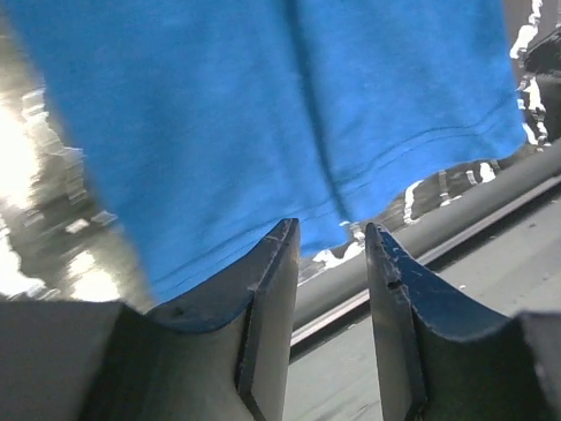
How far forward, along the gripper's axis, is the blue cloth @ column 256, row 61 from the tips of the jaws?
7.6 cm
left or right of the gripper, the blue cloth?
left
